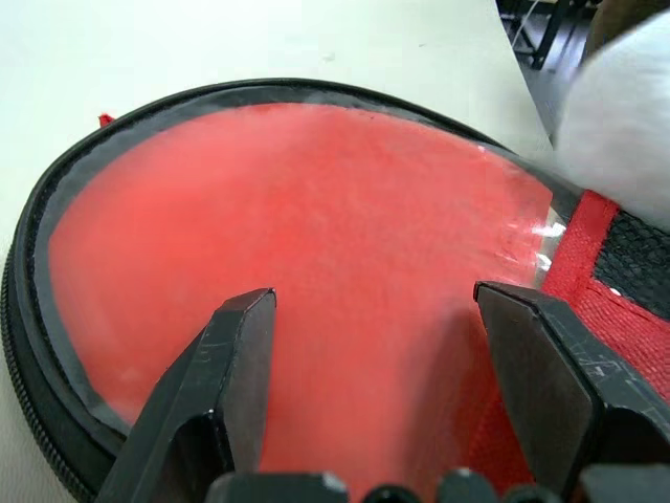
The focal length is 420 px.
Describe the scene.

A rounded black case with a zipped edge and a red panel under clear plastic lies on a pale tabletop. Two dark gripper jaws reach in from the bottom, and red and black fabric is at the right. A blurry white object and part of the floor show at the upper right.

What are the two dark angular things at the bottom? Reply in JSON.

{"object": "gripper jaws"}

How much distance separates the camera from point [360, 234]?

about 0.133 m

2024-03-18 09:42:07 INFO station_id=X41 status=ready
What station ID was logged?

The logged station ID was X41.

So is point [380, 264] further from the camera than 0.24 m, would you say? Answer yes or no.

no

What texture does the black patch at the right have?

The black patch has a woven, mesh-like texture.

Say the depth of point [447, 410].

about 0.097 m

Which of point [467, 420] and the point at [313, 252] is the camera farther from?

the point at [313, 252]

